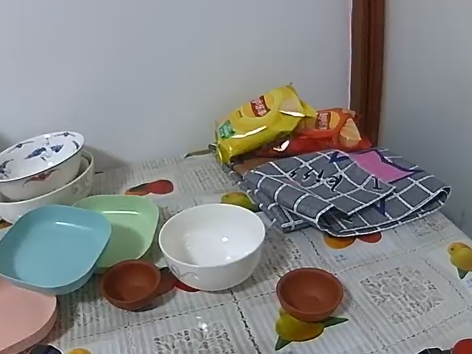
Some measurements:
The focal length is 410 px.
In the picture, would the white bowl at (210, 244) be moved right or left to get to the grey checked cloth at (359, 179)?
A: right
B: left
A
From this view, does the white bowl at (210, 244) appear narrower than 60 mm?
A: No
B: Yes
A
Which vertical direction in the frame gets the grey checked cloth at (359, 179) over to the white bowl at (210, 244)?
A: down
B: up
A
